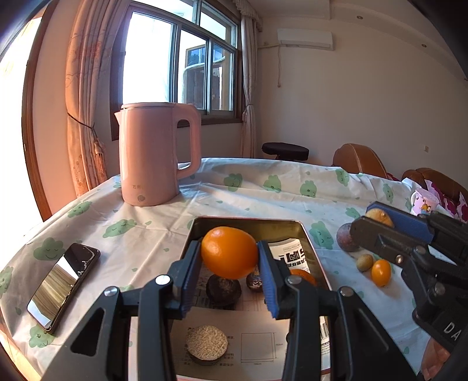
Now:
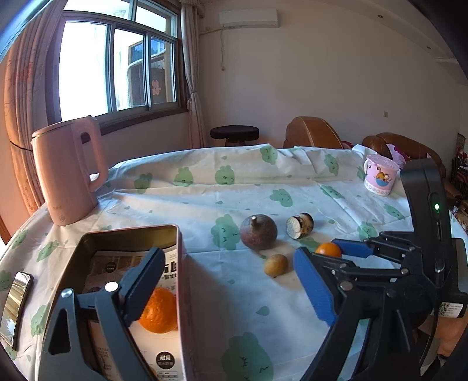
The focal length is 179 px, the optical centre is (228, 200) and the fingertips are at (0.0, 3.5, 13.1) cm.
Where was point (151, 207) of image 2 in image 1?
[248, 205]
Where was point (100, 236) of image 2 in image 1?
[212, 222]
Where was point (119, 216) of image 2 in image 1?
[214, 208]
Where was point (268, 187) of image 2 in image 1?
[342, 205]
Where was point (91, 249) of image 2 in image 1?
[198, 234]
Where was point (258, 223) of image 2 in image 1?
[355, 228]
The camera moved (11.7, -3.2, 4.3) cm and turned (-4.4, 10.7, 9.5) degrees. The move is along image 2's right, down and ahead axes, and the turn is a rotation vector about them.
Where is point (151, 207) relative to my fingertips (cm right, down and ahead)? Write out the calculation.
Match in image 1: (248, 205)
Lens distortion: too large to triangulate
Depth by eye ≈ 32.0 cm
Right of the camera ≈ -14.8 cm
Down from the camera ≈ 1.3 cm
From the fingertips = (right, down, depth) - fingertips = (-14.8, 1.3, 32.0) - (0.0, 3.5, 13.1) = (-14.8, -2.2, 18.9) cm
Between the fingers? no
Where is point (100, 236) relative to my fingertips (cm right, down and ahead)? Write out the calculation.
Match in image 1: (212, 222)
Lens distortion: too large to triangulate
Depth by eye ≈ 19.8 cm
Right of the camera ≈ -17.7 cm
Down from the camera ≈ 5.0 cm
From the fingertips = (right, down, depth) - fingertips = (-17.7, 5.0, 19.8) - (0.0, 3.5, 13.1) = (-17.7, 1.5, 6.7) cm
Between the fingers? no
